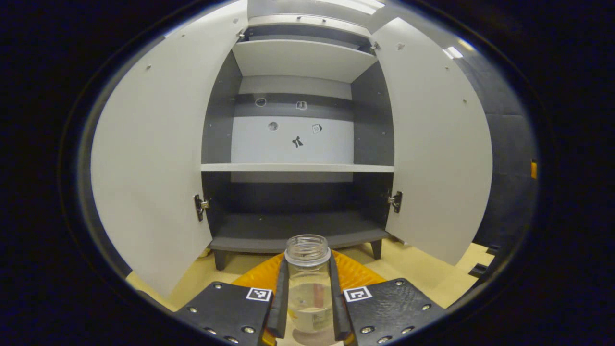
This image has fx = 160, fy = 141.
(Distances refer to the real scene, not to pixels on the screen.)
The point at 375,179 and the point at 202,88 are 55.9 cm apart.
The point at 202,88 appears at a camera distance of 22.9 cm.
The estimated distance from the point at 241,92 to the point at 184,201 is 55.3 cm.
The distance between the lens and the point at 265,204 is 57.3 cm.
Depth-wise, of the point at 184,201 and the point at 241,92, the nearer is the point at 184,201.
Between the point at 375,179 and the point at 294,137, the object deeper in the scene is the point at 294,137.
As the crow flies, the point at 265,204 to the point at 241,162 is 21.3 cm.
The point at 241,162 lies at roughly 56.4 cm from the camera.
